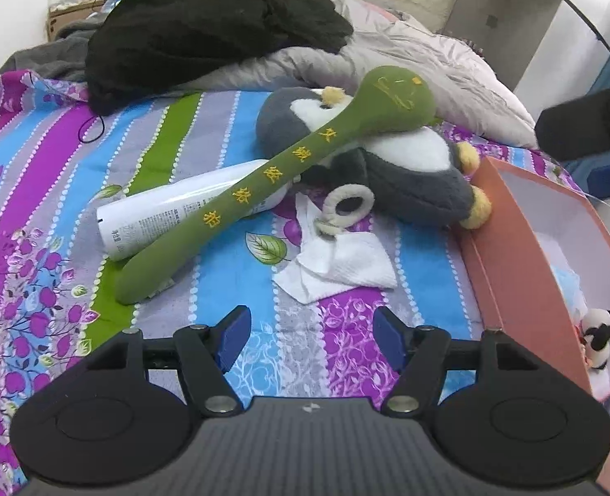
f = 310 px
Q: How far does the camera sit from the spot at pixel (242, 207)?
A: Around 28.9 centimetres
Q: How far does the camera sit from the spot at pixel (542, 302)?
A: Around 24.4 centimetres
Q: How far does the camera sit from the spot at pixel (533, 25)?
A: Around 110.1 centimetres
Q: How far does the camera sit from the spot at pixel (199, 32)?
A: Around 37.7 centimetres
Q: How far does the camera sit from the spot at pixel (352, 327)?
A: Around 29.4 centimetres
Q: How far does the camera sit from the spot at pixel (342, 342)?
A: Around 28.1 centimetres
